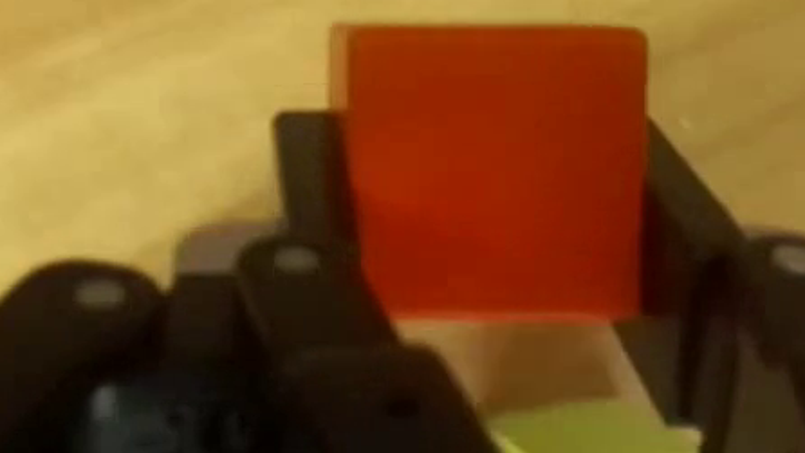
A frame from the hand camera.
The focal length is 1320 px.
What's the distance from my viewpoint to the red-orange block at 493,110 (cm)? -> 15.0 cm
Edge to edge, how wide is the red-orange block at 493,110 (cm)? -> 3.3 cm
